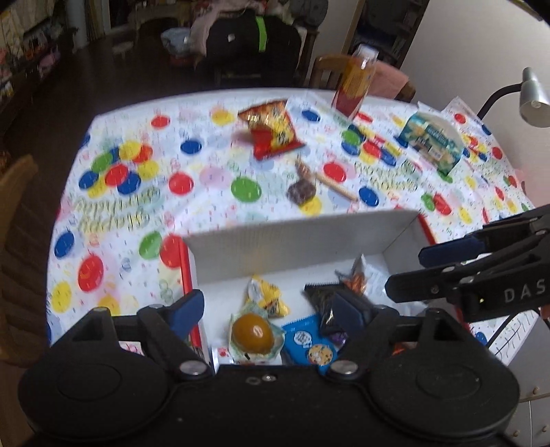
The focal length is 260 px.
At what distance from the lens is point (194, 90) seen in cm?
175.6

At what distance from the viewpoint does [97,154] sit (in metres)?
0.38

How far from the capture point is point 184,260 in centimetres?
20.6

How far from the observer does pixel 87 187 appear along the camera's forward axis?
345 mm

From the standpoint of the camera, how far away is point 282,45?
1500mm

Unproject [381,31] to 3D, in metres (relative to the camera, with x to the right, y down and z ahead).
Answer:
(1.629, -2.956, 2.583)

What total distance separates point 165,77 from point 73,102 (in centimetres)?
92.1

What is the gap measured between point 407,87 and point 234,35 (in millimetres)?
1239

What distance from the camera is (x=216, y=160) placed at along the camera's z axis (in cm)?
41.2

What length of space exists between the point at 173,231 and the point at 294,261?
16.6 cm

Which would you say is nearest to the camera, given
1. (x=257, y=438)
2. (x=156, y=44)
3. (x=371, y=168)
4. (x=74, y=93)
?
(x=257, y=438)

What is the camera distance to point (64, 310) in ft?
0.80

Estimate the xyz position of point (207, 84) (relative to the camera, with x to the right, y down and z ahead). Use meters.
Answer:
(-0.519, -1.249, 1.831)

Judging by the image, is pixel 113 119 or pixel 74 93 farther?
pixel 74 93

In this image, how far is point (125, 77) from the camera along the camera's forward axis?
184.2cm

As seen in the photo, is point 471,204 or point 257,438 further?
point 471,204

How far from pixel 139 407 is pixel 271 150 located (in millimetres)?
429

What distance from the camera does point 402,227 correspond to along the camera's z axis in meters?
0.30

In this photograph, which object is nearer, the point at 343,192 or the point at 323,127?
the point at 343,192

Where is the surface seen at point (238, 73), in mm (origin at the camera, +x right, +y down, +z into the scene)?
(-252, -1262, 1723)

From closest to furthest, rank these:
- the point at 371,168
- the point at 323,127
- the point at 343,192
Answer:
1. the point at 343,192
2. the point at 371,168
3. the point at 323,127

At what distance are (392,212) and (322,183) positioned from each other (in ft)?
0.57

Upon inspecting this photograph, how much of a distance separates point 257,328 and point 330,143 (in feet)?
1.28
